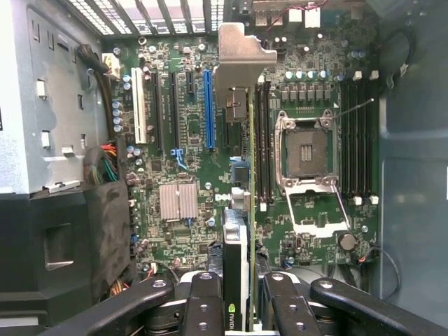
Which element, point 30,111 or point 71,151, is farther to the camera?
point 71,151

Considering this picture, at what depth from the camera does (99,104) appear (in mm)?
310

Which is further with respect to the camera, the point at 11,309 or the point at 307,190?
the point at 307,190

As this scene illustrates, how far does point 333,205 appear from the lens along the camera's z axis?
0.34 metres

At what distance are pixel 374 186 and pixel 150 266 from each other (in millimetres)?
296

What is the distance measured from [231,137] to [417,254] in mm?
234

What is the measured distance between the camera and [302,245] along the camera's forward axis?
34.5 centimetres

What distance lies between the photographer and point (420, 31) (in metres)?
0.26

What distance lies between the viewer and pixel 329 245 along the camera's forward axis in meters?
0.35

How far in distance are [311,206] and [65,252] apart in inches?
10.56

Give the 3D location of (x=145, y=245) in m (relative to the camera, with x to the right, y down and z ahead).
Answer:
(-0.095, 0.091, 0.333)

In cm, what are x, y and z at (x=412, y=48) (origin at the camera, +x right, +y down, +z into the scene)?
(18.9, -12.3, 27.3)

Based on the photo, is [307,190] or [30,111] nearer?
[30,111]

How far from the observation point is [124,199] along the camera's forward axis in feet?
1.00

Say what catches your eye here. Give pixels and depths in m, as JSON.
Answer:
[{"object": "open CPU socket", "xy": [305, 150], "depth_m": 0.335}, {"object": "gpu", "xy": [237, 244], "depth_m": 0.124}]

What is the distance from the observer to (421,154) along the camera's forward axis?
0.27 meters

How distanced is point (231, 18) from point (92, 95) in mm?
175

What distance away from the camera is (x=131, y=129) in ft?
1.08
